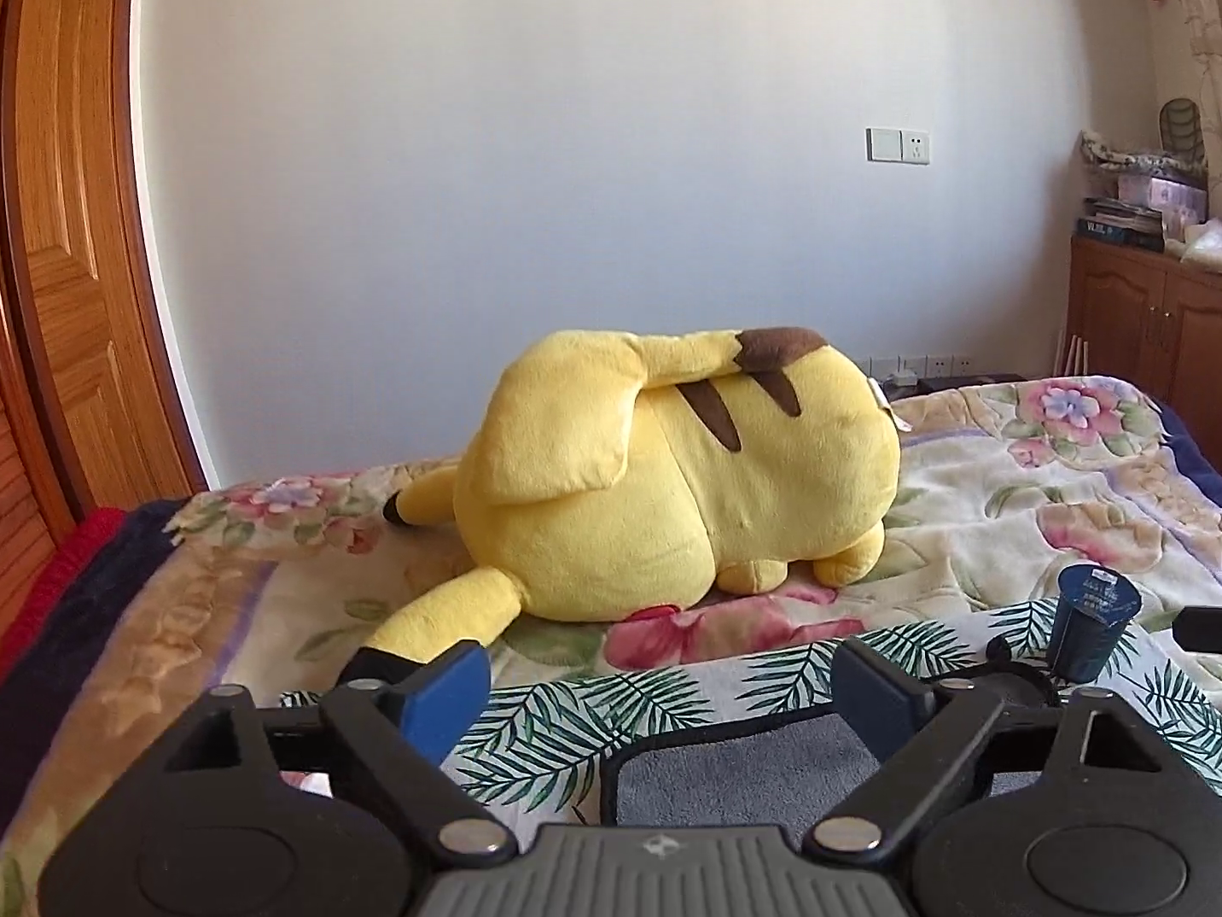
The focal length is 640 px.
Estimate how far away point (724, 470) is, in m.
0.486
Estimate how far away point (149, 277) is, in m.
1.103
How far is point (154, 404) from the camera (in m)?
1.165
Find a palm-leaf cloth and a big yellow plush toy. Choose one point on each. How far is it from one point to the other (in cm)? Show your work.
Palm-leaf cloth: at (591, 715), depth: about 38.8 cm
Big yellow plush toy: at (668, 493), depth: about 47.3 cm
Offset across the image: about 15.1 cm
Depth offset = 47.3 - 38.8 = 8.5 cm
Total distance = sqrt(offset across the image^2 + depth offset^2) = sqrt(15.1^2 + 8.5^2) = 17.3 cm
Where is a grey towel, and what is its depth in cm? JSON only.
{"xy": [745, 774], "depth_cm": 32.9}
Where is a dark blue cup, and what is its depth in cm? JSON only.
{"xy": [1091, 621], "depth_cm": 33.5}
